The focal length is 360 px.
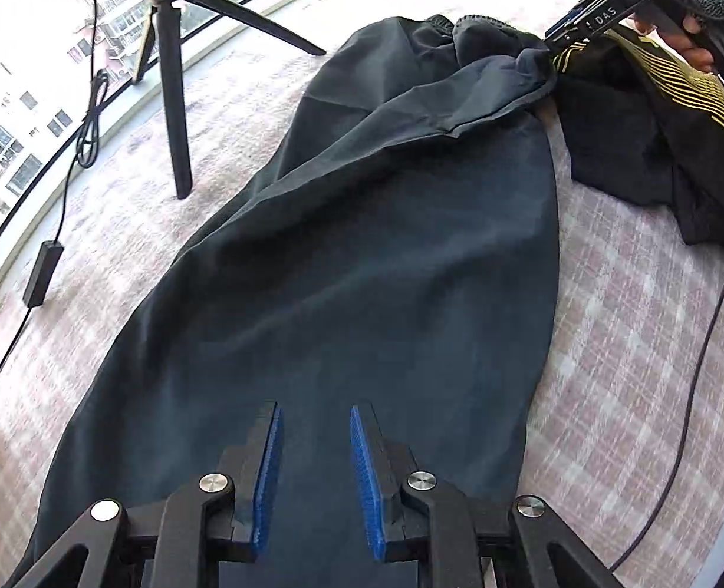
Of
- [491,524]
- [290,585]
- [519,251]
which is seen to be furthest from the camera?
[519,251]

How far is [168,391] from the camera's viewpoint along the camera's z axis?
174 mm

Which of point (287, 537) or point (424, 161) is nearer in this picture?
point (287, 537)

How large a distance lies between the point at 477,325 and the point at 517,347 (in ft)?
0.084

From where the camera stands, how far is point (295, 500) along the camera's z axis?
0.500 feet

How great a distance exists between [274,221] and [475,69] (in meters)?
0.200

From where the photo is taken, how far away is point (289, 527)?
0.482ft

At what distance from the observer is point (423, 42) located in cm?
25.4

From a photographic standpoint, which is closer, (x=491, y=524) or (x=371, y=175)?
(x=491, y=524)

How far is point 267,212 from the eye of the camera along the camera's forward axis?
0.632 ft

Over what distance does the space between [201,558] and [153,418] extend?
153 mm

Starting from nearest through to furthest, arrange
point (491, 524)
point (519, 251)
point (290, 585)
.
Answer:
point (491, 524) → point (290, 585) → point (519, 251)

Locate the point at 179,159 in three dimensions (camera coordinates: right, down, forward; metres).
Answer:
(-0.130, -0.101, 0.229)

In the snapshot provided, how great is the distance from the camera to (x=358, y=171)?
200 millimetres

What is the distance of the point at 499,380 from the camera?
170mm

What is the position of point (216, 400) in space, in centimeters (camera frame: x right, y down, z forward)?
(-7.5, 5.5, 17.3)

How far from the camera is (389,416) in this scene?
0.168m

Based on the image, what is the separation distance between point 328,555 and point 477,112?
27.4 cm

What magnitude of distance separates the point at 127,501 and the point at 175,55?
11.52 inches

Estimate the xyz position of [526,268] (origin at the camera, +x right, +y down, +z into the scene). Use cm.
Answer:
(9.3, -1.5, 19.0)

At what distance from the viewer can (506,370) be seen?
6.76 inches

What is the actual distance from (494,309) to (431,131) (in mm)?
114
